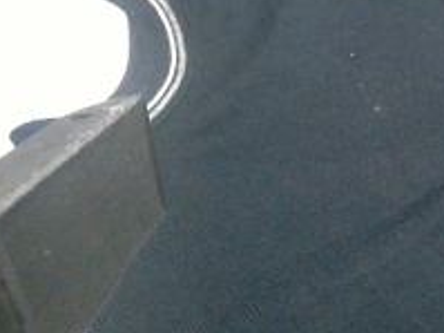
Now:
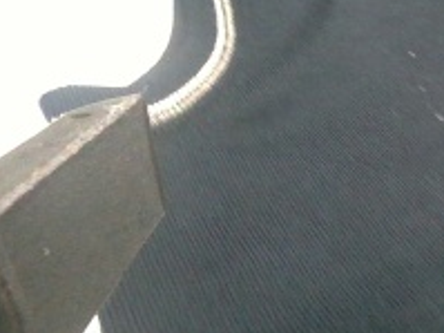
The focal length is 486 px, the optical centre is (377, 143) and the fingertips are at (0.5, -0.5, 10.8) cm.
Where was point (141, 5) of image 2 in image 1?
[98, 41]
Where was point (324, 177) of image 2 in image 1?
[269, 173]
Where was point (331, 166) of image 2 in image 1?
[275, 163]
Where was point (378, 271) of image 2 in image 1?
[317, 247]
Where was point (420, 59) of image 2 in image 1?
[359, 58]
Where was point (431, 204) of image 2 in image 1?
[365, 185]
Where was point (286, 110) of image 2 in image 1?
[235, 119]
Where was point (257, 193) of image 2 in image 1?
[210, 194]
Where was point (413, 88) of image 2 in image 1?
[352, 85]
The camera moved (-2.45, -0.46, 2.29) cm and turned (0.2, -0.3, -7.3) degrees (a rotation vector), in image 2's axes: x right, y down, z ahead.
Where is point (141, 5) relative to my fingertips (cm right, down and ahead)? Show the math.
Same point in image 1: (98, 41)
Lens distortion: small, but the shift is too small to rely on once the turn is undone
Estimated depth ≈ 24.7 cm
Right of the camera = (x - centre x) · depth / focal length = (141 - 377) · 24.7 / 486 = -12.0 cm
Down from the camera = (y - centre y) · depth / focal length = (5 - 143) · 24.7 / 486 = -7.0 cm
Offset = (right, down, depth) - fingertips = (-12.0, -7.0, 24.7) - (0.5, -0.5, 10.8) = (-12.5, -6.5, 13.9) cm
Would the fingertips close on that exact spot? no
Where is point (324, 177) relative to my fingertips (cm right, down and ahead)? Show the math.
Same point in image 1: (269, 173)
Lens distortion: small
Without the rotation = (269, 173) rotated by (-0.2, 0.3, 7.3) degrees = (269, 161)
Parallax in x = 269 - 324 = -55 px
Pixels from centre = 269 - 377 = -108 px
Depth = (focal length · move right - pixels from centre · move ahead) / parallax = (486 · (-2.45) - (-108) · 2.29) / (-55) = (-1190.7 - (-247.32)) / (-55) = -943.38 / (-55) = 17.2 cm
Right of the camera = (x - centre x) · depth / focal length = (324 - 377) · 17.2 / 486 = -1.9 cm
Down from the camera = (y - centre y) · depth / focal length = (177 - 143) · 17.2 / 486 = 1.2 cm
Offset = (right, down, depth) - fingertips = (-1.9, 1.2, 17.2) - (0.5, -0.5, 10.8) = (-2.4, 1.7, 6.4) cm
Would the fingertips close on that exact spot? no
